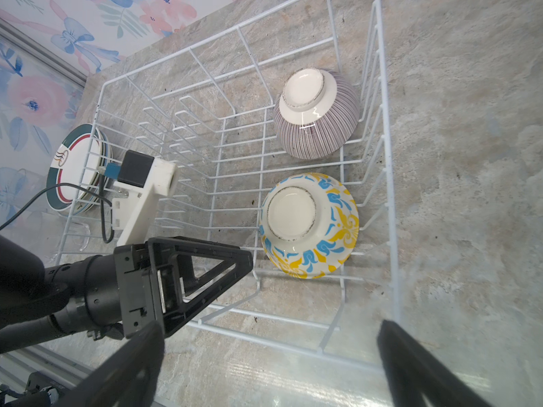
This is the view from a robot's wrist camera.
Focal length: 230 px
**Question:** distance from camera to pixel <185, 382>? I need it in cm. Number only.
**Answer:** 32.5

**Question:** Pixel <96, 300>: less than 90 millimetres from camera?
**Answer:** no

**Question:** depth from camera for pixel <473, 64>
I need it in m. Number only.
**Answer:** 0.265

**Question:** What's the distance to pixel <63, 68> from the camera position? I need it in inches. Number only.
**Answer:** 27.6

